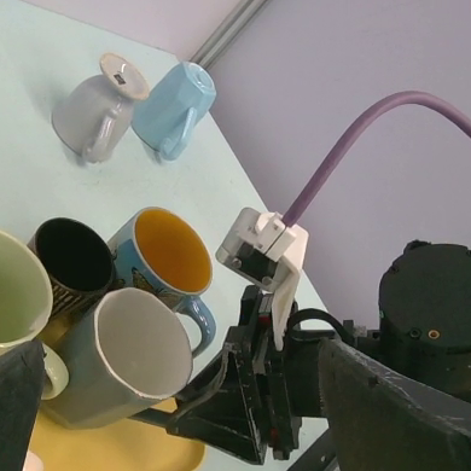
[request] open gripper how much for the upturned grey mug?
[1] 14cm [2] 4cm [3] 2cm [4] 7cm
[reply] 4
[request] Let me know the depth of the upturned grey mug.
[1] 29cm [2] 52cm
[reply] 2
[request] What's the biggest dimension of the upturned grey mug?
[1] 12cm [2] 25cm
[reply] 1
